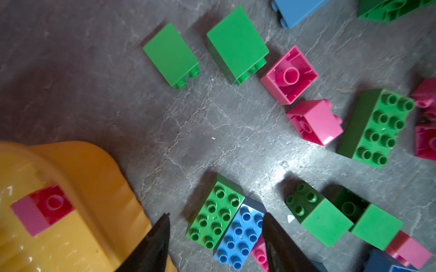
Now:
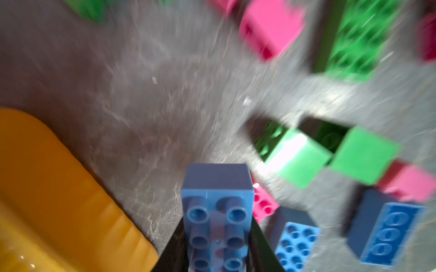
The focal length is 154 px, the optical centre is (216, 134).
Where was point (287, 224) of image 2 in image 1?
out of view
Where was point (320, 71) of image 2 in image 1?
[344, 154]
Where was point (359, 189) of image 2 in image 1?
[366, 248]
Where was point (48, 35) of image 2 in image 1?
[135, 92]
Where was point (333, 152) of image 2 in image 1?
[354, 222]
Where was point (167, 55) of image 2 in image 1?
[228, 122]
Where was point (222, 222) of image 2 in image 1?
moved
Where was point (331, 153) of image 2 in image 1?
[351, 220]
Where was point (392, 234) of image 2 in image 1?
out of view
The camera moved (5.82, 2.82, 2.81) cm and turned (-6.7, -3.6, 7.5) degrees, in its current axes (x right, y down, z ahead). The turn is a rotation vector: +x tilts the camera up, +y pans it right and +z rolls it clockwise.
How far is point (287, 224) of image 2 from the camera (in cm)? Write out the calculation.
In image 1: out of view, so can't triangulate
Depth by eye ≈ 14.1 cm
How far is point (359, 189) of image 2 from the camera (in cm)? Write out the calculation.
In image 1: (366, 248)
Lens distortion: small, but non-square pixels can throw off triangulation
Depth by eye ≈ 15.1 cm
